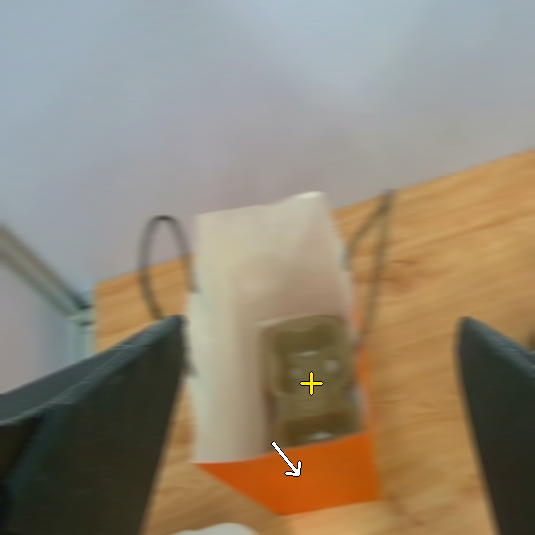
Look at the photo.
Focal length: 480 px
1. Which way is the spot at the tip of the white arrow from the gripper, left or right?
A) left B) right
A)
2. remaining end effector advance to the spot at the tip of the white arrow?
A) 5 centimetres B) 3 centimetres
B)
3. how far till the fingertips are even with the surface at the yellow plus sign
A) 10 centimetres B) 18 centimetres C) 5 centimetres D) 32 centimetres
B)
